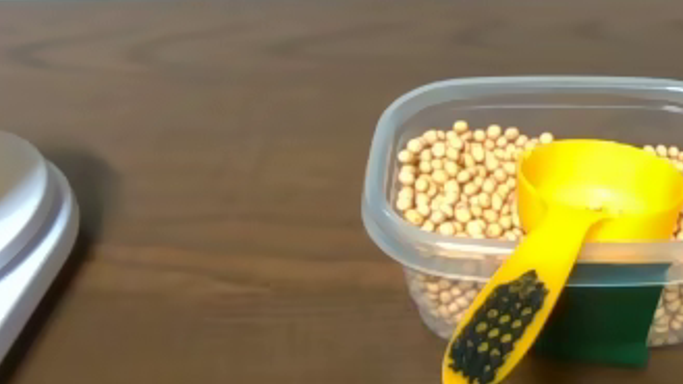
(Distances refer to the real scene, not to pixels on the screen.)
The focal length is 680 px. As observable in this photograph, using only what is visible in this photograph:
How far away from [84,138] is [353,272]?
21.4 centimetres

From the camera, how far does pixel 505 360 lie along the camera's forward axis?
0.169 metres

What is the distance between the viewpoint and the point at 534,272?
196 millimetres

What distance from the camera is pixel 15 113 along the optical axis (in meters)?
0.482

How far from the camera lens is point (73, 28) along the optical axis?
0.581 meters

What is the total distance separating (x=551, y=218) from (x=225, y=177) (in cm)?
22.3

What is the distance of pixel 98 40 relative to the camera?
559 mm

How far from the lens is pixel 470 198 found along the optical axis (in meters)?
0.270

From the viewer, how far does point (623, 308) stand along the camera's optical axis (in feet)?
0.758

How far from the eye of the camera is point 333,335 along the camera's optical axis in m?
0.293

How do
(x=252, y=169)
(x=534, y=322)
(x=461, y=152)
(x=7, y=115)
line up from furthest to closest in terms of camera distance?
(x=7, y=115)
(x=252, y=169)
(x=461, y=152)
(x=534, y=322)

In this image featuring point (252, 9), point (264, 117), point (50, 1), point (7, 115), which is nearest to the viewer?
point (264, 117)

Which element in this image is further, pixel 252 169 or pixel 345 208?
pixel 252 169

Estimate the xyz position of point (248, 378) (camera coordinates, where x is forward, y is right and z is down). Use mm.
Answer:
(282, -37, 77)

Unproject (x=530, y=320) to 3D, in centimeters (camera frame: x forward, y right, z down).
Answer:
(18.0, 5.2, 3.6)

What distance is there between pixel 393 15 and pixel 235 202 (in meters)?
0.243

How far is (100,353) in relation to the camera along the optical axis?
30.4 cm

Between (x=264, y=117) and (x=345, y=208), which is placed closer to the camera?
(x=345, y=208)

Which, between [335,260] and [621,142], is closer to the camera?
[621,142]

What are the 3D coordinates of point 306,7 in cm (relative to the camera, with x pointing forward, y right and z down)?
(57.5, -2.5, -14.9)

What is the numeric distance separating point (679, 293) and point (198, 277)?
21.7cm

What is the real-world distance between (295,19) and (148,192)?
22.1cm

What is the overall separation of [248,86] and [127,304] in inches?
7.81
